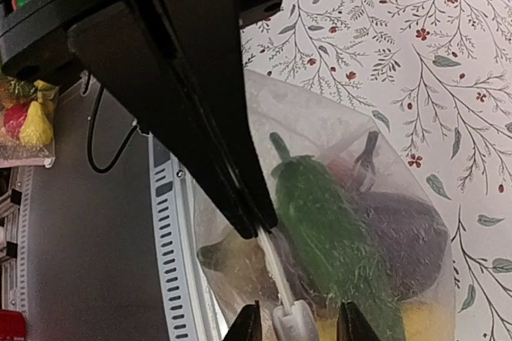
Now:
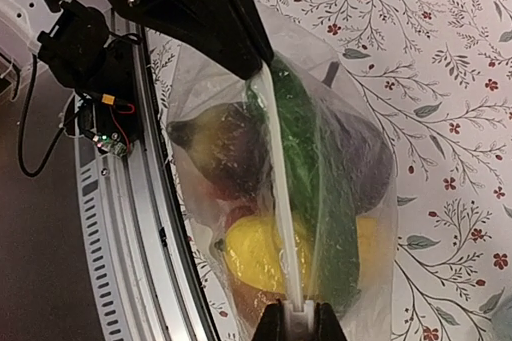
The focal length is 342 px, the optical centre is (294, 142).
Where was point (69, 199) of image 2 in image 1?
[141, 199]
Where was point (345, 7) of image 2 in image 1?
[433, 11]
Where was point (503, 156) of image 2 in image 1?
out of view
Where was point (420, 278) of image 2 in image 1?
[502, 303]
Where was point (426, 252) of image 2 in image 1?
[510, 276]
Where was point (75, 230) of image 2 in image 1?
[146, 231]
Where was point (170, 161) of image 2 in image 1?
hidden
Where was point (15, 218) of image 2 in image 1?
[83, 213]
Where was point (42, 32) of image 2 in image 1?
hidden
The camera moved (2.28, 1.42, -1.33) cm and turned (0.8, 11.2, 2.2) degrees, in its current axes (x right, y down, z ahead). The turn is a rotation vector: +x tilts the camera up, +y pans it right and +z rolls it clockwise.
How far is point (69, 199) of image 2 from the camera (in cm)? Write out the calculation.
Match in image 1: (141, 199)
Lens distortion: too large to triangulate
Depth by eye ≈ 38.2 cm
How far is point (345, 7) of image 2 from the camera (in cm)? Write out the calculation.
Match in image 1: (433, 11)
Lens distortion: too large to triangulate
Depth by eye ≈ 43.2 cm
